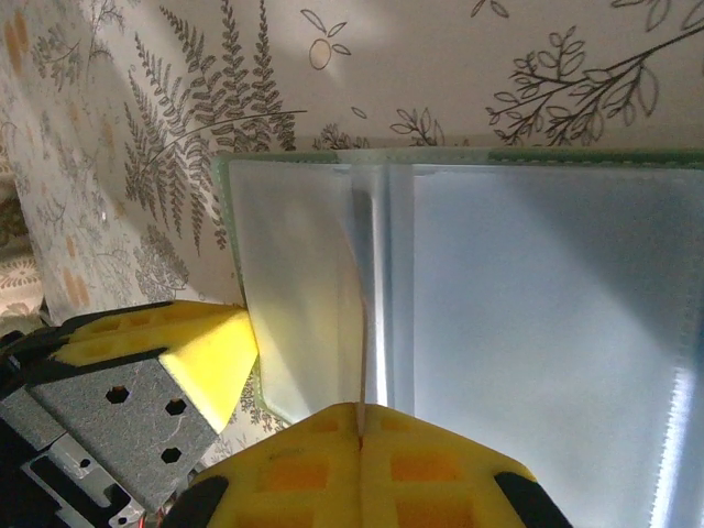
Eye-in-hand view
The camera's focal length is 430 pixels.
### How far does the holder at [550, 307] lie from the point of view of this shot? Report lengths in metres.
0.083 m

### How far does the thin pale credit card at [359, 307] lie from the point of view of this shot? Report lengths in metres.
0.118 m

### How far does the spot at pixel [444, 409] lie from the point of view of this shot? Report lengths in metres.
0.109 m

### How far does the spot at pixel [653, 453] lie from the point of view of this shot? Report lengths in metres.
0.077 m

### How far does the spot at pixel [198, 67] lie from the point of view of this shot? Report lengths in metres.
0.162 m

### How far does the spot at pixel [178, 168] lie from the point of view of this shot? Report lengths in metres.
0.192 m

